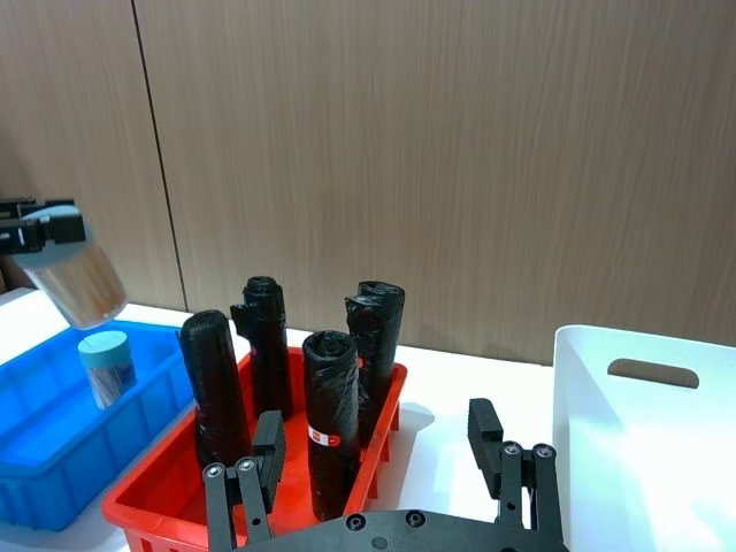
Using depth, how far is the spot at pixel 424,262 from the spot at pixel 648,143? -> 28.5 centimeters
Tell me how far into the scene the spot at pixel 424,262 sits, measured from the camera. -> 60.7 centimeters
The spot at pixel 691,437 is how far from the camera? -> 44.3 centimeters
